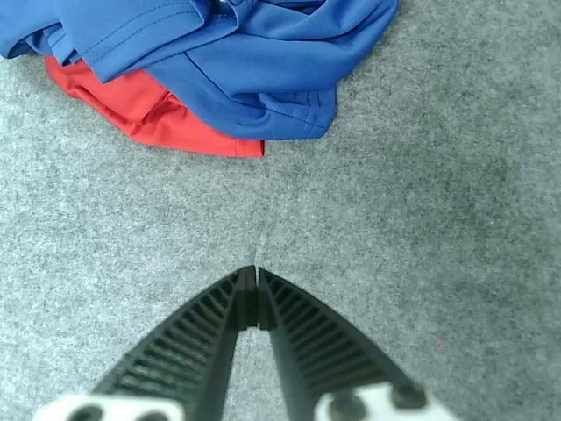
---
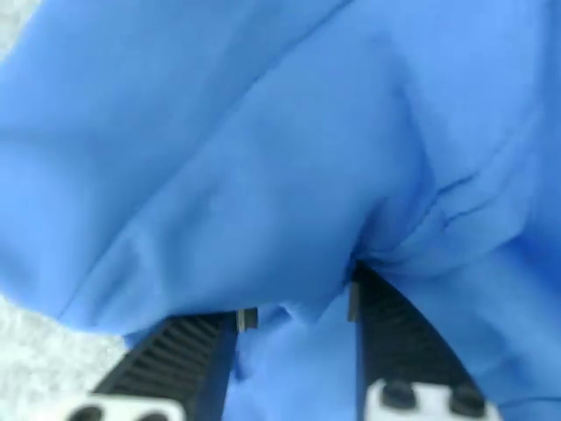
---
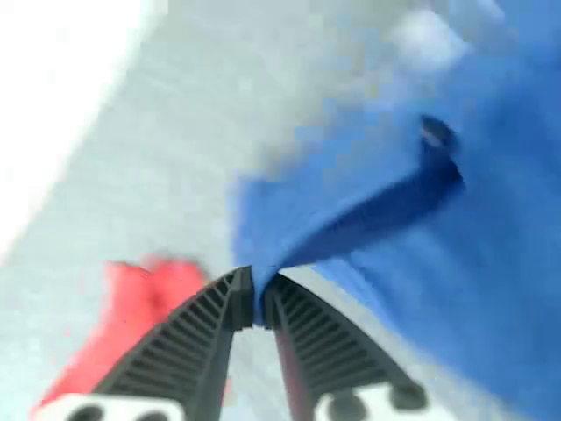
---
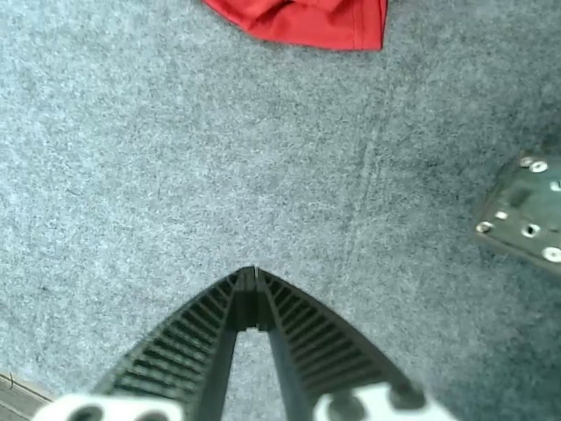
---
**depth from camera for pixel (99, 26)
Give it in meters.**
0.305 m

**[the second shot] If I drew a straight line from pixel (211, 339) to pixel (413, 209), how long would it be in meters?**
0.063 m

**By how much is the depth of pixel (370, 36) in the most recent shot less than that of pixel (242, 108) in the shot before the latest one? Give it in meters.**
0.093 m

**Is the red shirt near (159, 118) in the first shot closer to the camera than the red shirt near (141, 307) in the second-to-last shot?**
yes

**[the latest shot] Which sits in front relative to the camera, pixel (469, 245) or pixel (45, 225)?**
pixel (469, 245)

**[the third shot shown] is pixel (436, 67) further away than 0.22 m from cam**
yes

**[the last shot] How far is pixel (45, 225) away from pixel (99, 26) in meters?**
0.161 m

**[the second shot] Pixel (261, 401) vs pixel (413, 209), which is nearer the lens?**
pixel (413, 209)

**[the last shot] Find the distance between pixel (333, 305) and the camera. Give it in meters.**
0.259 m

